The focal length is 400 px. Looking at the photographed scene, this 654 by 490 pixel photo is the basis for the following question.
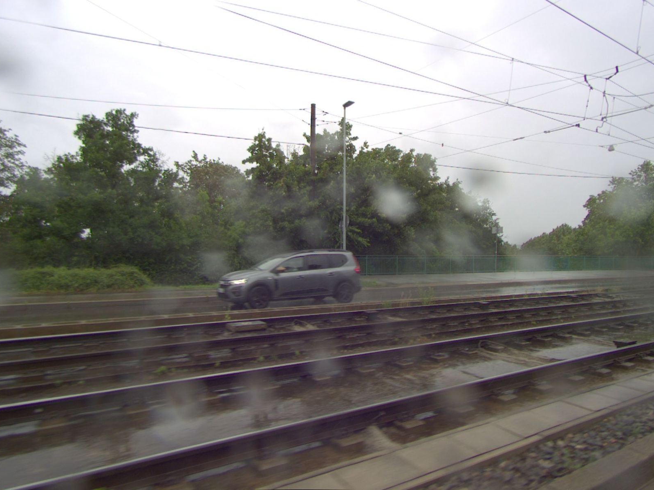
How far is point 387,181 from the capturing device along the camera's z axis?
81.7ft

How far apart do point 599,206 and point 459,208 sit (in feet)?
66.1

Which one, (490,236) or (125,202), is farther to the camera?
(490,236)

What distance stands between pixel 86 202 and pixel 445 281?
673 inches

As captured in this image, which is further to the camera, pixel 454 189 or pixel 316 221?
pixel 454 189

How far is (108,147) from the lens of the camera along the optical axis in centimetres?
1977

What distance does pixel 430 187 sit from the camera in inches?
1128

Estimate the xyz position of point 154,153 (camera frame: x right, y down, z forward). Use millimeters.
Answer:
(-10039, -5136, 22959)

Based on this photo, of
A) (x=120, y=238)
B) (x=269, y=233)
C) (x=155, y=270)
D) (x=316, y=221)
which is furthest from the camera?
(x=316, y=221)

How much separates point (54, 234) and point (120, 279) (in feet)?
34.0

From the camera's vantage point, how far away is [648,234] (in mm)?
44162

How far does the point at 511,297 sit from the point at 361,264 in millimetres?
4636

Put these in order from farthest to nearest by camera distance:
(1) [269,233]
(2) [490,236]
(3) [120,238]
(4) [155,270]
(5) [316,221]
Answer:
(2) [490,236] → (5) [316,221] → (1) [269,233] → (4) [155,270] → (3) [120,238]

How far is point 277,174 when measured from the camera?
24744 mm

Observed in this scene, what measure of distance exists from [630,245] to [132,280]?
53.7 metres

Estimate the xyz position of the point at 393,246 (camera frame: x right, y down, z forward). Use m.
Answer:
(5.06, 0.06, 30.96)

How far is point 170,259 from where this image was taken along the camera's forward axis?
70.8ft

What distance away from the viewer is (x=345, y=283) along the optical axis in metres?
12.5

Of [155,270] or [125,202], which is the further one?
[125,202]

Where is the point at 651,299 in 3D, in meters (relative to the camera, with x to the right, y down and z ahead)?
(10.68, 1.72, 13.90)

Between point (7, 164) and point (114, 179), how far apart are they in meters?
19.0

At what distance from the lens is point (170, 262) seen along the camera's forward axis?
2146 cm

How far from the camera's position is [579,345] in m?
6.99
